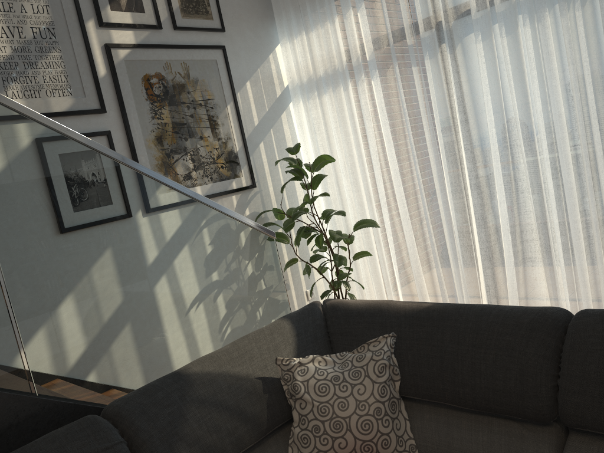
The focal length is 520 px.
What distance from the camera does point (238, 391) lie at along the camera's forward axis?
5.30 feet

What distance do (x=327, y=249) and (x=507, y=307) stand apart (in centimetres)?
246

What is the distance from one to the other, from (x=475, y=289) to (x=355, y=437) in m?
1.98

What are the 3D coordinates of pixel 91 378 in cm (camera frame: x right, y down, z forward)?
(-66, 48, 165)

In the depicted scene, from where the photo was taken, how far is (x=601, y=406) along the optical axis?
125cm

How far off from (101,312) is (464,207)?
228cm

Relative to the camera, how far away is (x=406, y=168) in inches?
136

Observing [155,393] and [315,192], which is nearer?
[155,393]

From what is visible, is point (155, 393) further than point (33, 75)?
No

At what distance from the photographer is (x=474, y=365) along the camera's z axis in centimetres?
150

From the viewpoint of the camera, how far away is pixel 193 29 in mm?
3400

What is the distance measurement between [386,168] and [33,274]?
98.6 inches

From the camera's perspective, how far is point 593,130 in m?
2.60

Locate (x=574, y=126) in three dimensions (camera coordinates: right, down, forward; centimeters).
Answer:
(144, -53, 277)

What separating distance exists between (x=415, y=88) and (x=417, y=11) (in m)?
0.45

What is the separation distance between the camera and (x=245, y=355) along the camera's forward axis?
1737mm

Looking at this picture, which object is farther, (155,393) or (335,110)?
(335,110)

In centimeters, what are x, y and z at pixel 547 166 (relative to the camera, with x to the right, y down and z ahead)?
(132, -32, 281)

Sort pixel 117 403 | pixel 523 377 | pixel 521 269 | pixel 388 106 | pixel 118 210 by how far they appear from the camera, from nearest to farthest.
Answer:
pixel 523 377 → pixel 117 403 → pixel 118 210 → pixel 521 269 → pixel 388 106

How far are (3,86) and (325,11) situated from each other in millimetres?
2046

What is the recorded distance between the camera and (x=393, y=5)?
10.7 ft

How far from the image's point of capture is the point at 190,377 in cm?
161

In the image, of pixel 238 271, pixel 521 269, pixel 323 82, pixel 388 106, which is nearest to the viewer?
pixel 238 271
